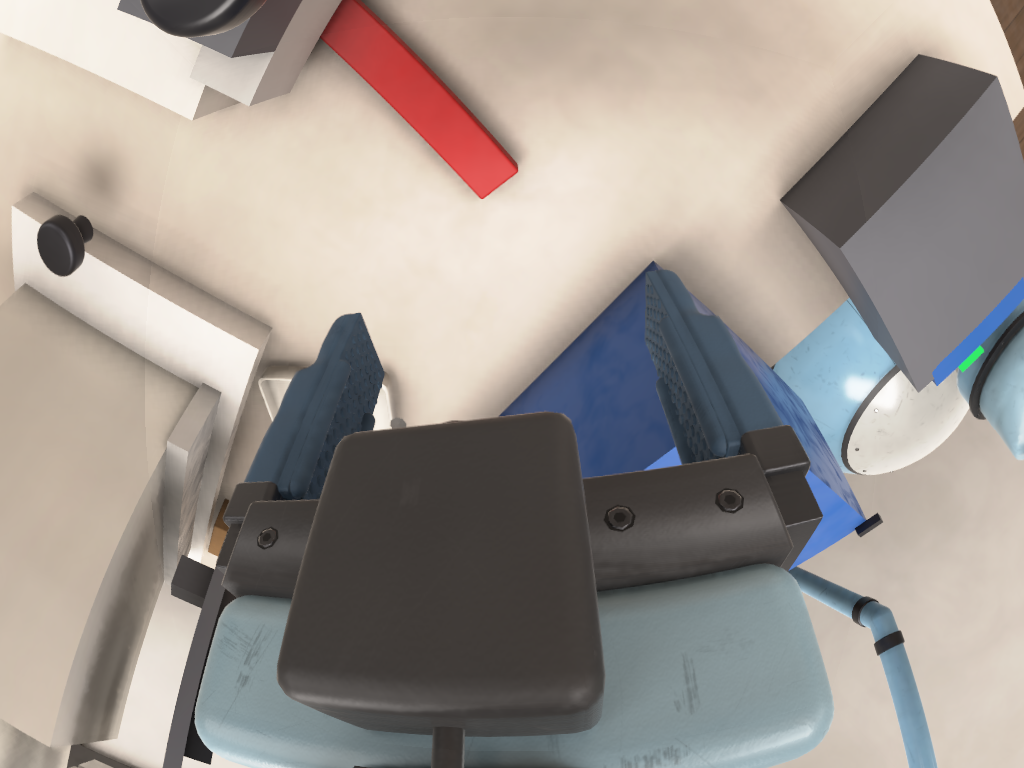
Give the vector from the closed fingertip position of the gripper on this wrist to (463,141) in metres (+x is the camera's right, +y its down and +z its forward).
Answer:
(-0.026, -0.121, 0.090)

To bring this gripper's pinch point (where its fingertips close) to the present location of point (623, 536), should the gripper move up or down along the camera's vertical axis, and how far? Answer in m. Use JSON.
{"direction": "down", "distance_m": 0.043}

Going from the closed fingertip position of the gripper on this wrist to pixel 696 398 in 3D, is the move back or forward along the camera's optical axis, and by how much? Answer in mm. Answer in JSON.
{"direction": "back", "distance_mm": 58}

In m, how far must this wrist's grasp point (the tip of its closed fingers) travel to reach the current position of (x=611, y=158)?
0.180

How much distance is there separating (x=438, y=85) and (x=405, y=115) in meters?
0.026

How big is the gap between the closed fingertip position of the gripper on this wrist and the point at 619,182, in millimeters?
181

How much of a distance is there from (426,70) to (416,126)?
0.113 ft

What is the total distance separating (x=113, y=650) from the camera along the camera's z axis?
26.6cm

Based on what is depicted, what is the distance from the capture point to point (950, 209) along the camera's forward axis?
193mm

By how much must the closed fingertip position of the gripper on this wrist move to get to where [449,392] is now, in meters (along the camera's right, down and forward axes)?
(-0.052, 0.027, 0.243)

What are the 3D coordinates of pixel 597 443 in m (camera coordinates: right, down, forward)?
(0.052, 0.036, 0.280)

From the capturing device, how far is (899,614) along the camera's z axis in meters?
1.088

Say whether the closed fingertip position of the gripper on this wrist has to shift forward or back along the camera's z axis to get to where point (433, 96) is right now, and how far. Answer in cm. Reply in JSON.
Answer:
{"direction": "forward", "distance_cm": 7.1}

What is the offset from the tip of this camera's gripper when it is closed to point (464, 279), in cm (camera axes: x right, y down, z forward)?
(-3.2, -5.5, 17.1)

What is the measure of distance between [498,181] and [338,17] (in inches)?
5.53

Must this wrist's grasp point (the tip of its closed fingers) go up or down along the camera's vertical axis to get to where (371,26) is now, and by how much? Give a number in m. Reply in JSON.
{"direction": "up", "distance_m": 0.177}

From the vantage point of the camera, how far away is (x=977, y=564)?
912 mm

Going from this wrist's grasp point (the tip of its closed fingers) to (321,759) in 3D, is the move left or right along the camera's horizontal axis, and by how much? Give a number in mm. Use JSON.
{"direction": "left", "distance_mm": 23}

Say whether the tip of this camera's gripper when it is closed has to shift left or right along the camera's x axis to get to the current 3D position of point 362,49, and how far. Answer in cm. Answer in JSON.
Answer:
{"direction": "left", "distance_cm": 8.1}

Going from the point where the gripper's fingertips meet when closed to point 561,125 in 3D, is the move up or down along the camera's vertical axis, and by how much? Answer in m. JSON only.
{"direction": "up", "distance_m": 0.138}
